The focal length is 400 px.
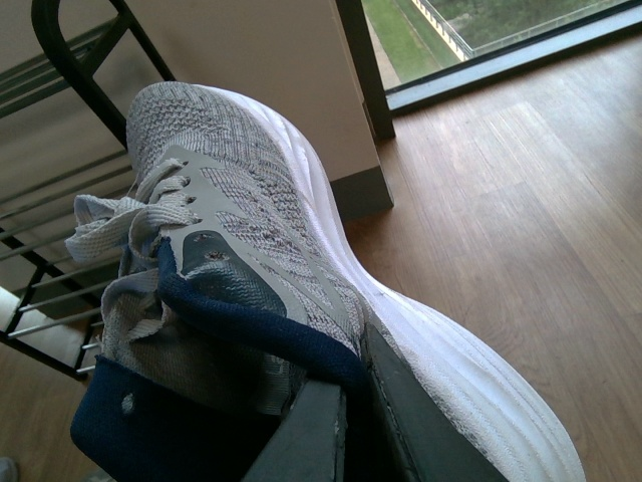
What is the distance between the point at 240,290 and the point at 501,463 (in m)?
0.07

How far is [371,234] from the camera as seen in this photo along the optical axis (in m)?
0.82

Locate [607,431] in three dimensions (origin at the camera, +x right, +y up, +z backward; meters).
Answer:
(0.366, -0.237, -0.506)

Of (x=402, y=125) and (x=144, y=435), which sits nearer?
(x=144, y=435)

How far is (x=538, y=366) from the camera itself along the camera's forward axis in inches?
22.56

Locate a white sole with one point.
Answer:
[323,209]

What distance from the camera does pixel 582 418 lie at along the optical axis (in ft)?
1.71

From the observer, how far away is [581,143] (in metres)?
0.80

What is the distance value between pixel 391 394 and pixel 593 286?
686mm

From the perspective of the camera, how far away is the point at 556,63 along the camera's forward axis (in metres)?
0.99

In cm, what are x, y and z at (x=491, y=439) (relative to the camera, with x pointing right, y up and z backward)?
(4.1, -4.7, -9.6)

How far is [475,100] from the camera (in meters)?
1.00

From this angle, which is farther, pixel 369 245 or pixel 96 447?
pixel 369 245

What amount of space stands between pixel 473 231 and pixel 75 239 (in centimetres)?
71.5

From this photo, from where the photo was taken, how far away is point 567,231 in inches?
27.09

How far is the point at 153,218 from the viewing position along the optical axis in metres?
0.11

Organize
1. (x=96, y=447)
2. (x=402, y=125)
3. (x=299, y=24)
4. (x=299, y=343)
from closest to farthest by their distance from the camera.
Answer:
(x=299, y=343), (x=96, y=447), (x=299, y=24), (x=402, y=125)

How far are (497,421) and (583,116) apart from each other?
949 mm
